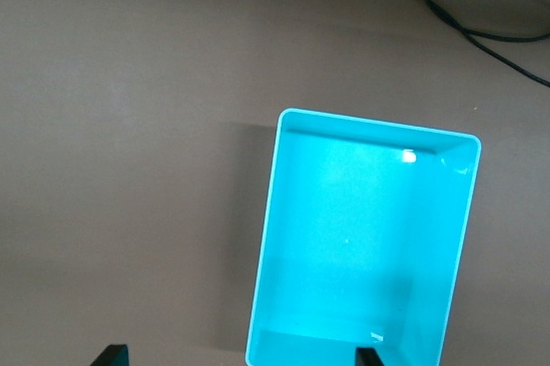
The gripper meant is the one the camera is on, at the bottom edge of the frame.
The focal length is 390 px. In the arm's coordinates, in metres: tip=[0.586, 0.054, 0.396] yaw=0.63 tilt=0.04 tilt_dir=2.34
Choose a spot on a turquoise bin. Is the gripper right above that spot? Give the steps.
Turquoise bin: at (371, 196)
Spot straight below the gripper: (262, 236)
Offset right in the picture ≈ 0.157 m
Offset up in the picture ≈ 0.056 m
Picture right, in the arm's axes = (cos(yaw), sin(yaw)) = (cos(0.63), sin(0.63)) = (0.808, 0.589)
Picture up, in the arm's axes = (-sin(yaw), cos(yaw)) = (-0.589, 0.808)
Move = offset right · picture right + offset up · picture up = 0.157 · (0.808, 0.589) + 0.056 · (-0.589, 0.808) = (0.094, 0.138) m
Goal = tip + move = (0.586, 0.054) + (0.094, 0.138) = (0.680, 0.192) m
Length of the move = √(0.094² + 0.138²) = 0.167 m
Lined up (within 0.02 m)? 0.167 ≥ 0.02, so no
